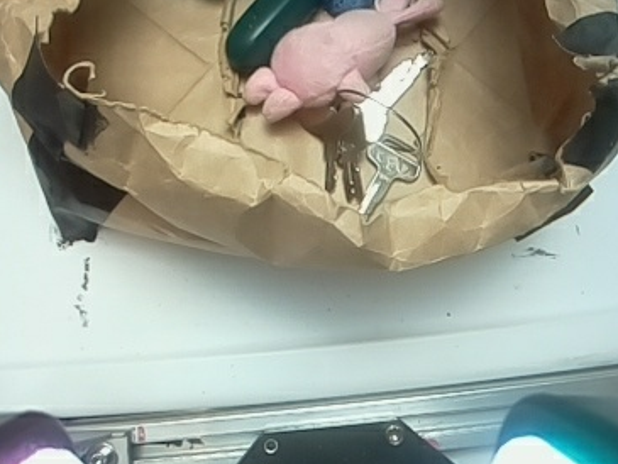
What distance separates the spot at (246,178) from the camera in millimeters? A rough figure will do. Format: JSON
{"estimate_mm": 183}
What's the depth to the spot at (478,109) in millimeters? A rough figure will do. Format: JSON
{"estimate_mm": 298}
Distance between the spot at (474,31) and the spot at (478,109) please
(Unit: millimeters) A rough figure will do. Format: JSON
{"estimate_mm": 42}
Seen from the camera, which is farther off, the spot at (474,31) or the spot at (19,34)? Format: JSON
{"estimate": "spot at (474,31)"}
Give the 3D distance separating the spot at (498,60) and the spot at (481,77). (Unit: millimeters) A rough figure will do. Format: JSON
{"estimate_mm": 13}
